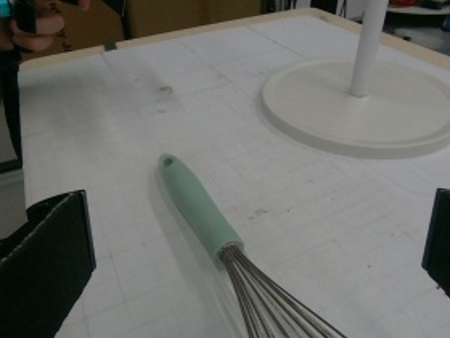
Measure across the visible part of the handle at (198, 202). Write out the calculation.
True size ≈ 2.0 cm
Endpoints: (184, 213), (207, 196)
Size in pixels = √((207 − 184)² + (213 − 196)²) = 29 px
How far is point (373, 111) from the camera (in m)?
0.349
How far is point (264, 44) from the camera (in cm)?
53.4
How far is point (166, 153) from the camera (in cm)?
30.0
